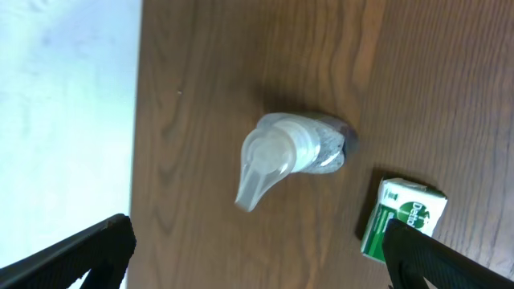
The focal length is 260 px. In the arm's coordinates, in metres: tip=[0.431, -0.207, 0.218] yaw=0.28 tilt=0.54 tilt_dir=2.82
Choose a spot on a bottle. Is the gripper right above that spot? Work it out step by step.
Bottle: pixel (303, 143)
Where the gripper would land: (325, 168)
Error right in the image: about -0.009 m
Error up in the image: about 0.023 m
Image right, in the arm's axes = (cos(yaw), sin(yaw)) = (cos(0.28), sin(0.28)) = (0.961, 0.276)
Image up, in the arm's axes = (-sin(yaw), cos(yaw)) = (-0.276, 0.961)
Move = error right * image right + error up * image up = -0.009 * (0.961, 0.276) + 0.023 * (-0.276, 0.961) = (-0.015, 0.020) m
New position = tip + move = (0.431, -0.207) + (-0.015, 0.020) = (0.416, -0.187) m
Distance to move = sqrt((-0.015)^2 + 0.020^2) = 0.025 m
Lined up (within 0.02 m)? 0.025 >= 0.02, so no
